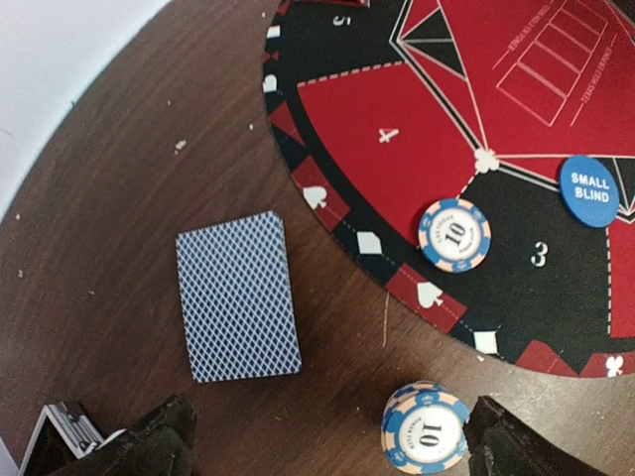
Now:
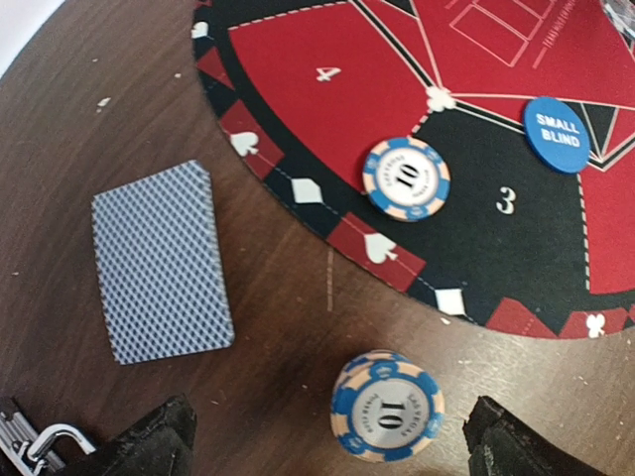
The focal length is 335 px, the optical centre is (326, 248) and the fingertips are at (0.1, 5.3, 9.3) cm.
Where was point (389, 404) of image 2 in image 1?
[429, 426]
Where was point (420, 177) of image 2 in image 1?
[466, 234]
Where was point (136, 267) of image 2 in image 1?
[217, 300]
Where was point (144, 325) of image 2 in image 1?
[222, 350]
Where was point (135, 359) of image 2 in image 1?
[212, 378]
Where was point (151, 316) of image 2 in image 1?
[229, 343]
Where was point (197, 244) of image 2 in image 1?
[274, 285]
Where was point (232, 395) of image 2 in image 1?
[294, 412]
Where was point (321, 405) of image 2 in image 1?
[371, 424]
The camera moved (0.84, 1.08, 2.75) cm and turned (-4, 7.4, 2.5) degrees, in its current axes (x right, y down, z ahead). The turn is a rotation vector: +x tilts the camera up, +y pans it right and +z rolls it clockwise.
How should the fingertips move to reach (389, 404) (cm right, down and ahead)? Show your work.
Match in image 1: (429, 426)
Lens distortion: too large to triangulate
Depth ≈ 11.1 cm
Right of the camera ≈ 2.3 cm
Down from the camera ≈ 5.7 cm
Offset = (right, down, depth) - fingertips = (2.3, 5.7, 11.1) - (0.1, 5.3, 9.3) = (2.2, 0.4, 1.8) cm
Between the fingers? maybe
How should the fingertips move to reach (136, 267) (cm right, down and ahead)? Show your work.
Match in image 1: (217, 300)
Lens distortion: too large to triangulate
Depth ≈ 13.7 cm
Right of the camera ≈ -8.8 cm
Down from the camera ≈ 0.9 cm
Offset = (right, down, depth) - fingertips = (-8.8, 0.9, 13.7) - (0.1, 5.3, 9.3) = (-8.9, -4.4, 4.4) cm
Between the fingers? no
